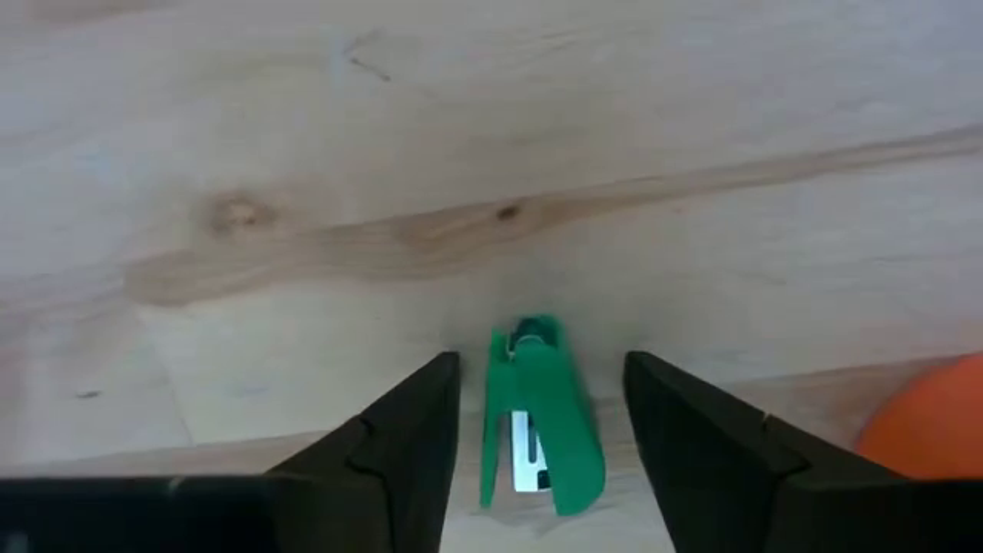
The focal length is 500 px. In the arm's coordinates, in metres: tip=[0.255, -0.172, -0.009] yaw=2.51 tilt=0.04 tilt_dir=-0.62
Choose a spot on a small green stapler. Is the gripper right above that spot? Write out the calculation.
Small green stapler: at (546, 438)
Going straight down, the gripper lands at: (541, 367)
Gap right in the image ≈ 0.000 m
Gap up in the image ≈ -0.008 m
Image right, in the arm's axes = (cos(yaw), sin(yaw)) = (cos(2.51), sin(2.51)) = (-0.807, 0.590)
Image up, in the arm's axes = (-sin(yaw), cos(yaw)) = (-0.590, -0.807)
Move = gap right * image right + gap up * image up = 0.000 * (-0.807, 0.590) + (-0.008) * (-0.590, -0.807) = (0.005, 0.006) m
Goal = tip + move = (0.255, -0.172) + (0.005, 0.006) = (0.260, -0.166) m
Distance to move = sqrt(0.005^2 + 0.006^2) = 0.008 m
Lined up (within 0.02 m)? 0.008 < 0.02, so yes
